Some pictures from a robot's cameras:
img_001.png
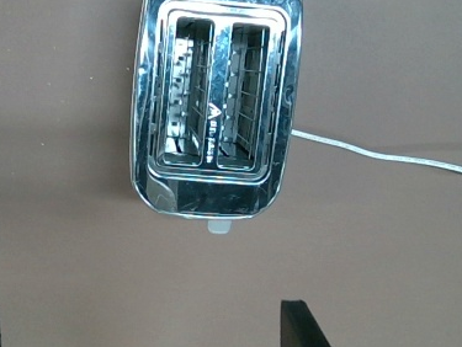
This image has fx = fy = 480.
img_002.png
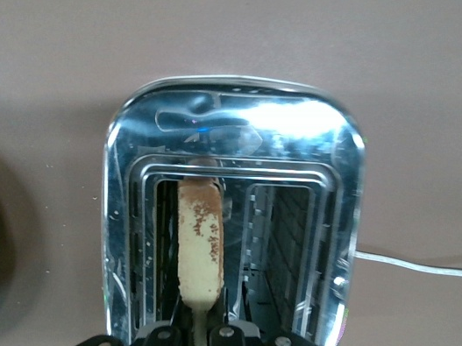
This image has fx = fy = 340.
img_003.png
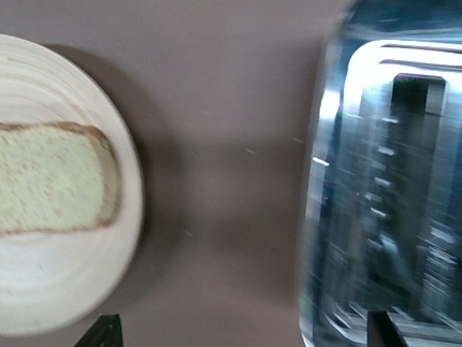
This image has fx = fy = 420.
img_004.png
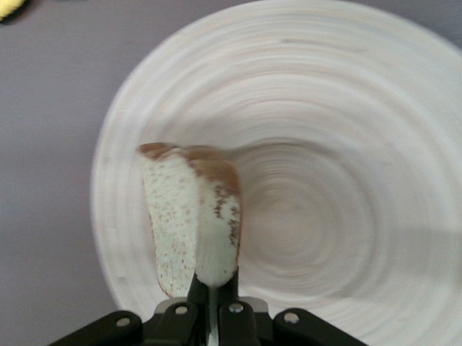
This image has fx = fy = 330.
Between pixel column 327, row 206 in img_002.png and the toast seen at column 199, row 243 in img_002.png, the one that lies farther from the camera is pixel column 327, row 206 in img_002.png.
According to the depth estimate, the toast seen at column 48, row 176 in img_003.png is 42.8 centimeters from the camera.
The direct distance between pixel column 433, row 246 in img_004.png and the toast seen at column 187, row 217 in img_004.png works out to 15.5 centimeters.
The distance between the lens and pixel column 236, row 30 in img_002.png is 34.2 centimeters.
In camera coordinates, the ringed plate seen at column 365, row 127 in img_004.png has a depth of 20.5 centimeters.
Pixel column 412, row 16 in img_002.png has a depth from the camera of 34.9 centimeters.
